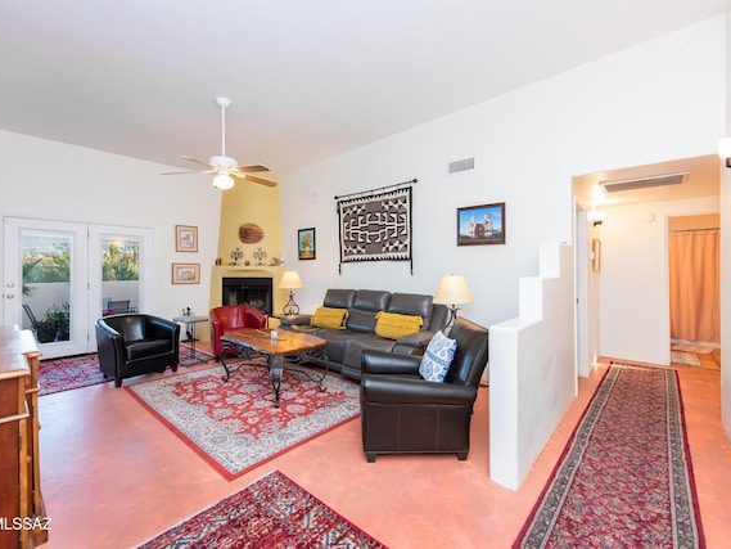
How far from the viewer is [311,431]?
274 centimetres

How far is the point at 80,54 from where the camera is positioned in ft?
9.48

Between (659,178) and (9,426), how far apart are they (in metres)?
5.19

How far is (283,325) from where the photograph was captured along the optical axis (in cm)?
506

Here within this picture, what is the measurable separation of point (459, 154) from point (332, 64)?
190 cm

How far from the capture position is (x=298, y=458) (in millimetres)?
2363

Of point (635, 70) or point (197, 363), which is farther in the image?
point (197, 363)

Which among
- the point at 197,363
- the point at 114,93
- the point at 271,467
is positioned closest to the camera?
the point at 271,467

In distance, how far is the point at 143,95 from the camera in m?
3.60

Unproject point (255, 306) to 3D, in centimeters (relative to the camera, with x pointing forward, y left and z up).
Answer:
(654, 215, -62)

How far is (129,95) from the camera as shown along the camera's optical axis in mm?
3594

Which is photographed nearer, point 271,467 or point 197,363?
point 271,467

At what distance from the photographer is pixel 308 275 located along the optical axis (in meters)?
6.20

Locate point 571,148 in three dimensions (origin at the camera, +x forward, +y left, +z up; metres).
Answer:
(3.49, -2.02, 1.24)

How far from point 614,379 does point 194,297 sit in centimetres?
649

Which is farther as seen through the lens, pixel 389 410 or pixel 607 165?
pixel 607 165

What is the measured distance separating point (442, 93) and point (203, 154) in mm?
3768

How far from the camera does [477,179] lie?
4.18 meters

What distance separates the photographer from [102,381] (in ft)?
12.8

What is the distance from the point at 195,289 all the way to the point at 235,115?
11.3ft

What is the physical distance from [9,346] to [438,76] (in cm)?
399

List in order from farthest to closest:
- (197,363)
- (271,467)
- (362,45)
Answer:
(197,363)
(362,45)
(271,467)

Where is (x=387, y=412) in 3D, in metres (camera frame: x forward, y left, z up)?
(2.31, -0.14, -0.92)
